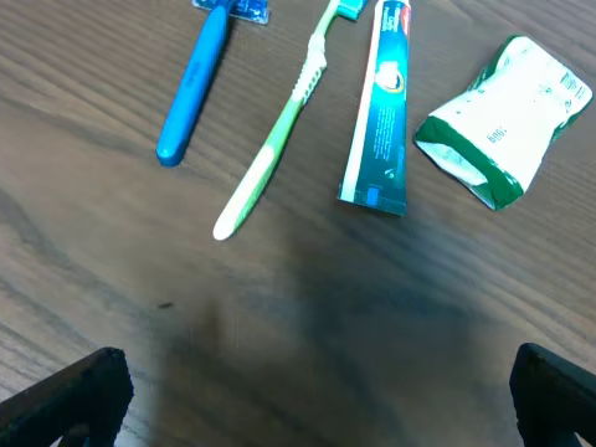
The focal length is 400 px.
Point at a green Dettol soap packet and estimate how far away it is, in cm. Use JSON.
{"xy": [488, 134], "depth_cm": 18.3}
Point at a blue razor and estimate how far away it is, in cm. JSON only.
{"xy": [179, 126], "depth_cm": 18.7}
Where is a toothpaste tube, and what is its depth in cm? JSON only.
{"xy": [373, 184], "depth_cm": 19.1}
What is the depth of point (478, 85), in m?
0.200
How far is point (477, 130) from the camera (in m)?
0.183
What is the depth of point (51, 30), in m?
0.210
